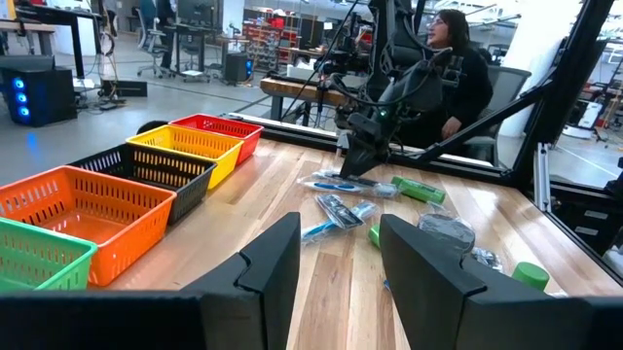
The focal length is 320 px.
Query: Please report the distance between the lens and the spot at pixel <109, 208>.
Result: The spot at pixel <109, 208> sits about 375 millimeters away.
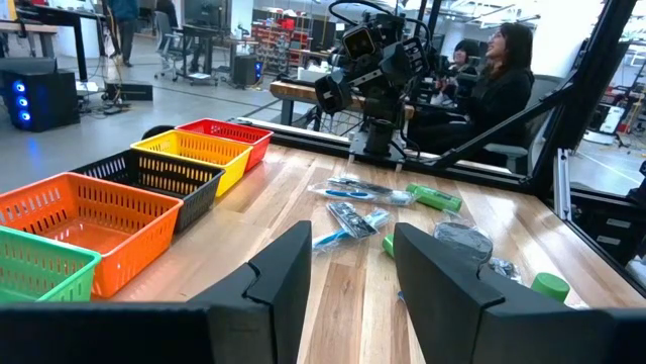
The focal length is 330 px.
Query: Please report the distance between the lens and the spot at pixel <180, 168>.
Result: The spot at pixel <180, 168> sits about 467 millimeters away.
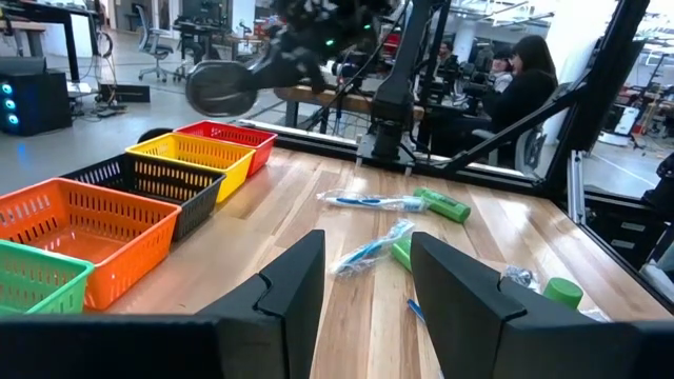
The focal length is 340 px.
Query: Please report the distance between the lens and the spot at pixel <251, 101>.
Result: The spot at pixel <251, 101> sits about 489 millimeters away.
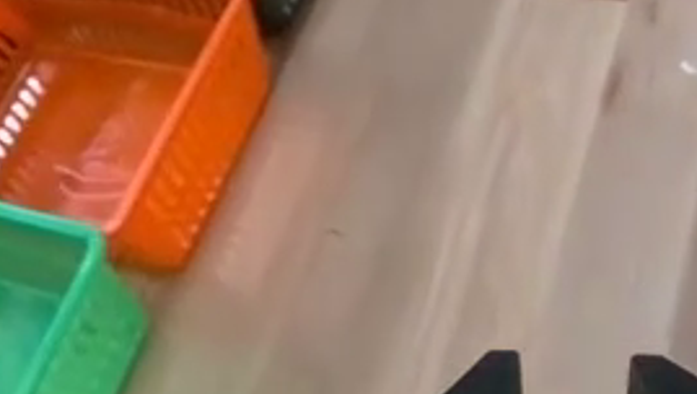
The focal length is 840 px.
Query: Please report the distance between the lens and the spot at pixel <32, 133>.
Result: The spot at pixel <32, 133> sits about 394 millimeters away.
